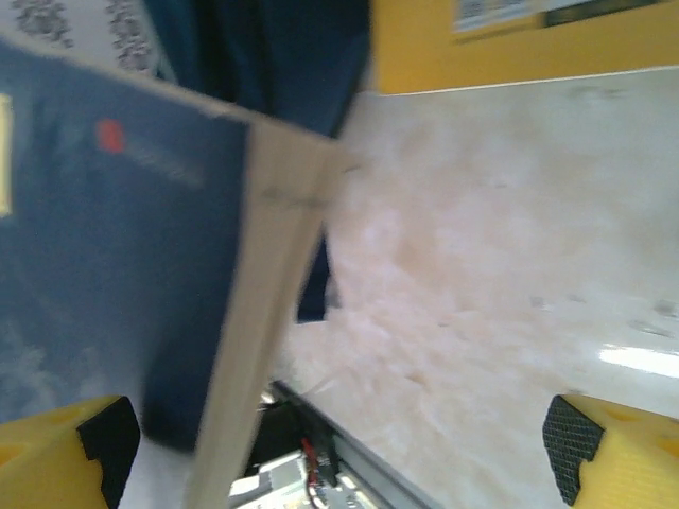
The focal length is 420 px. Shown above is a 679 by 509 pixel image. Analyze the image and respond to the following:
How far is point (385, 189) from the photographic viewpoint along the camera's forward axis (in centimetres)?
24.9

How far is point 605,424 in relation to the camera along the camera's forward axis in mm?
74

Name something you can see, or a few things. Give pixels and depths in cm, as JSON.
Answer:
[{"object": "book", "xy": [107, 244], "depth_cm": 8.6}]

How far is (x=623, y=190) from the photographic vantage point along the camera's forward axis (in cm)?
13.0

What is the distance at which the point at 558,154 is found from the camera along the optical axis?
0.15 m

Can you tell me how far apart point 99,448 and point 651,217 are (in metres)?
0.16

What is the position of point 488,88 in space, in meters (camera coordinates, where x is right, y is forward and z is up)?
(0.060, 0.167, 0.069)

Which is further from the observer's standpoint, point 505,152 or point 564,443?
point 505,152

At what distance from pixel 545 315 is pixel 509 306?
0.02 m

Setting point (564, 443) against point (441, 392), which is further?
point (441, 392)

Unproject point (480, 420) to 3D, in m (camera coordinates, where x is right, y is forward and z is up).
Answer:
(0.073, 0.215, -0.084)

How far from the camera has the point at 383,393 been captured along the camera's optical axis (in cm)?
30.8

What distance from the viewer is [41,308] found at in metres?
0.11

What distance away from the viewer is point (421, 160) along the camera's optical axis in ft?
0.70

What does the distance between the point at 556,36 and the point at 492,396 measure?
156 mm

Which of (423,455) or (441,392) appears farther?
(423,455)

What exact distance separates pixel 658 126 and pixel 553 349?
8.8 cm

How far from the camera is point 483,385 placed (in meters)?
0.21
